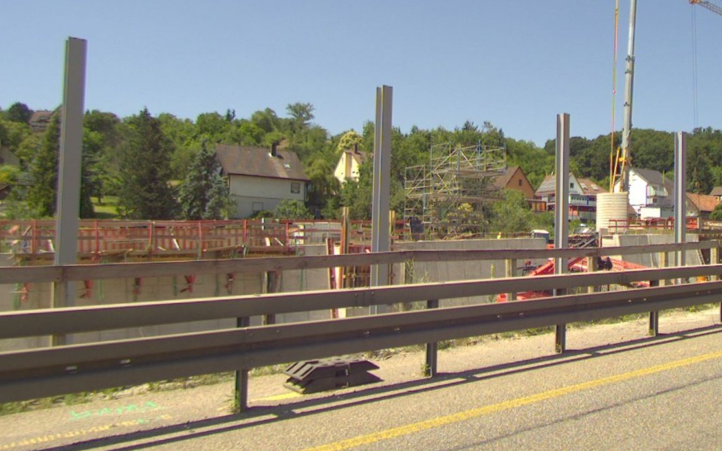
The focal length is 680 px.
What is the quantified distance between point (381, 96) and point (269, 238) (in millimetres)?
21874

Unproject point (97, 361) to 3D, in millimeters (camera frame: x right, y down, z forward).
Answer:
(-10360, 5230, 29017)

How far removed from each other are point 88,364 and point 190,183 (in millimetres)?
35392

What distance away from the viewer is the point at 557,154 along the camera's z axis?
15.0 metres

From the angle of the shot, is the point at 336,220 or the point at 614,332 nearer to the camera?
the point at 614,332

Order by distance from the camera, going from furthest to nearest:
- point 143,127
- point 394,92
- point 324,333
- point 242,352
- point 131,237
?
point 143,127 → point 324,333 → point 242,352 → point 131,237 → point 394,92

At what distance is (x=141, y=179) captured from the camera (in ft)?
187

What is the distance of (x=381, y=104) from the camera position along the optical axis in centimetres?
1235

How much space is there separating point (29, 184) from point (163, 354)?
208ft

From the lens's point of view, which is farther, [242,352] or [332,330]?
[332,330]

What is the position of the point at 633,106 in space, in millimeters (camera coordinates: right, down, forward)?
(28471, -11927, 68160)

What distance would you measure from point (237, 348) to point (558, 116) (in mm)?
21302

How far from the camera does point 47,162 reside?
82.1 meters

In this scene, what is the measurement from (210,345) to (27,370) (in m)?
7.00

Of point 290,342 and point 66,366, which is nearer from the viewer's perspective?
point 66,366

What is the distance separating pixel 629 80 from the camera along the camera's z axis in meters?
68.1

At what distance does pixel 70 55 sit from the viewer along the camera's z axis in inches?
375

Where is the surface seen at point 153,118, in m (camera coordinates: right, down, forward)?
(-16.47, -8.31, 57.68)

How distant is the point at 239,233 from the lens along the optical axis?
3075 cm

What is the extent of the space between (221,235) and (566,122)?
739 inches

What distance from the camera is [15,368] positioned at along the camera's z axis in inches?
1084

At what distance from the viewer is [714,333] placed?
888 centimetres

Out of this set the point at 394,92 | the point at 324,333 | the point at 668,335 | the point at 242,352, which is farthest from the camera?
the point at 324,333
